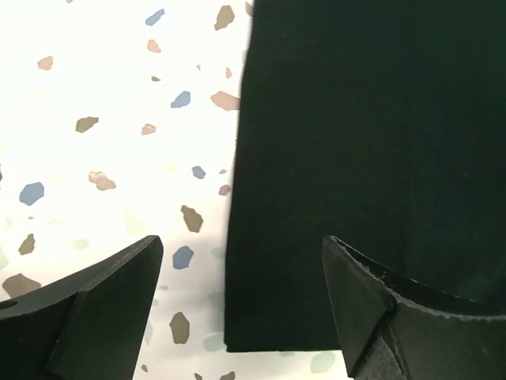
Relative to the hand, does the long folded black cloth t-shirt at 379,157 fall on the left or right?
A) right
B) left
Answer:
A)
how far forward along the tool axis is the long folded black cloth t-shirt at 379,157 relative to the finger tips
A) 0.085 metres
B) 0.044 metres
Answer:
A)
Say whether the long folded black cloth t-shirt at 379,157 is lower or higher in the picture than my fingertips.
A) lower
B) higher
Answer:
B)
